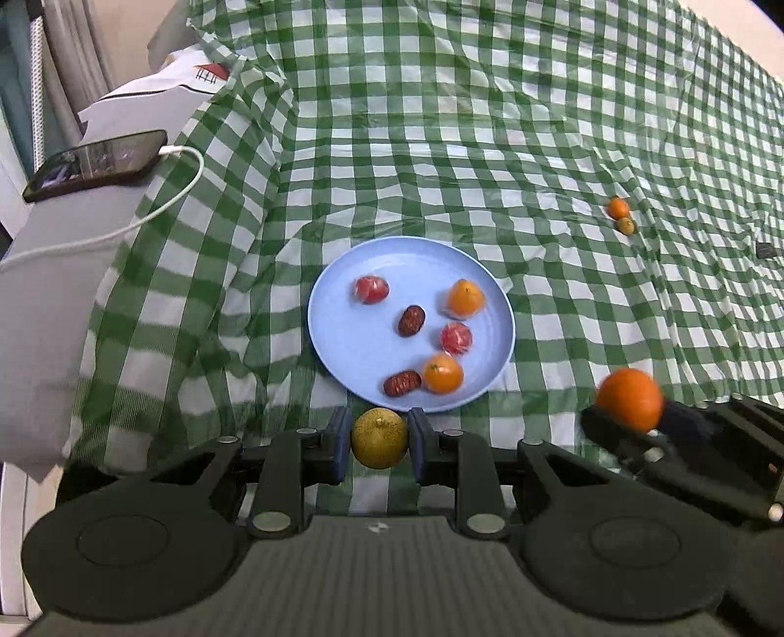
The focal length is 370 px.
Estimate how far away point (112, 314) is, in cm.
20.7
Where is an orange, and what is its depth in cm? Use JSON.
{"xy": [630, 394], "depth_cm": 13.6}
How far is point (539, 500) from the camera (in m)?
0.07
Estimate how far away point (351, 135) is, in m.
0.55
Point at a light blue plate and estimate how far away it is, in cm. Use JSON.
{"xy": [355, 339], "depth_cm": 34.6}
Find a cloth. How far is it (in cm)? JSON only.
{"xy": [485, 129], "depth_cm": 56.2}
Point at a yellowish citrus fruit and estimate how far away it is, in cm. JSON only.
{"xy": [379, 432], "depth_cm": 12.6}
